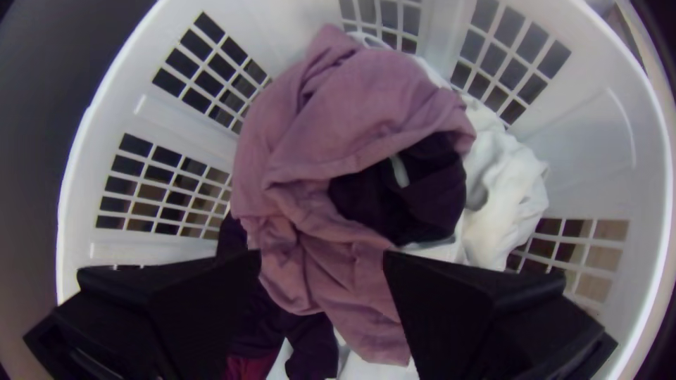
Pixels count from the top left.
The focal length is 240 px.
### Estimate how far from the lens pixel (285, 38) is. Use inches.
~8.7 in

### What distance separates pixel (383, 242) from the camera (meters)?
~0.152 m

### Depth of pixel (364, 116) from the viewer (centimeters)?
~14.0 cm

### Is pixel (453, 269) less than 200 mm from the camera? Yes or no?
Yes

